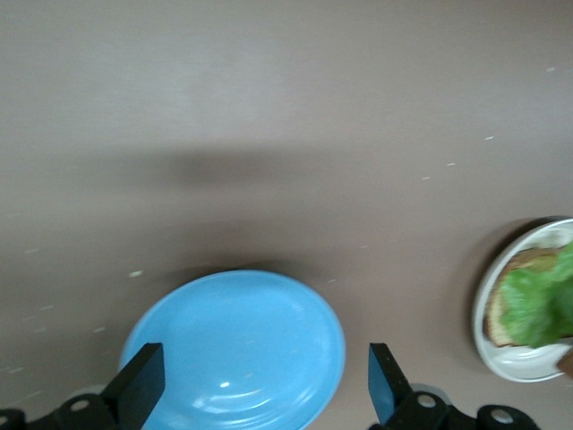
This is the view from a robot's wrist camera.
Prompt: Need the closer of point (46, 195) and point (212, 328) to the camera.
Response: point (46, 195)

Prompt: Which is further off, point (301, 230) or point (150, 110)?
Response: point (301, 230)

Prompt: What's the range from the camera to the blue plate at (235, 350)? Give it in inches.
Response: 13.1

Prompt: Please give distance of point (46, 195) from point (406, 64). Give it in inches.
Response: 12.5

